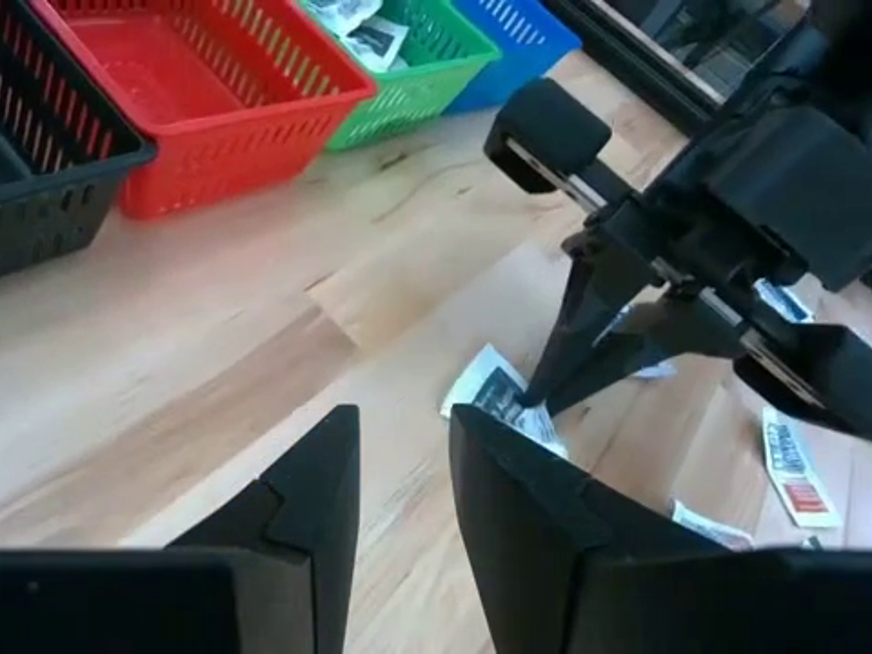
(1) which direction does the white packet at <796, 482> need to be dragged to reach the red bin at <227, 75>, right or left?
A: right
B: left
Solution: B
(2) I need the image direction: is the red bin at <227, 75> up or down from the white packet in this shot?
A: down
B: up
Solution: B
(3) After a forward step of 140 mm, would the gripper's fingertips sit short of the red bin at <227, 75>?
A: Yes
B: No
Solution: A
